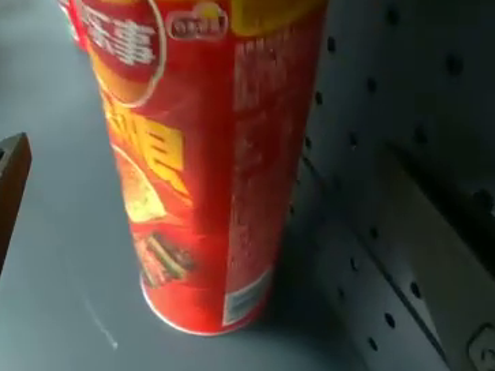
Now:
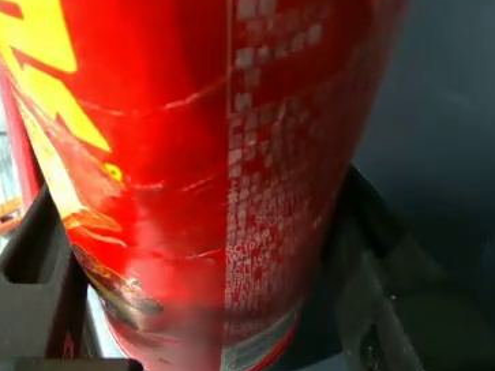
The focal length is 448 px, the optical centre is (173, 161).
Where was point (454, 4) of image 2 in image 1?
hidden
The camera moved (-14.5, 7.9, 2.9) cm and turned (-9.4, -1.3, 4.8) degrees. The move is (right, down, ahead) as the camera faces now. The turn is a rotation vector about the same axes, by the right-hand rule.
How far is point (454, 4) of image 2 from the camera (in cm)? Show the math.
Match in image 1: hidden, so can't triangulate
Depth: about 24.4 cm
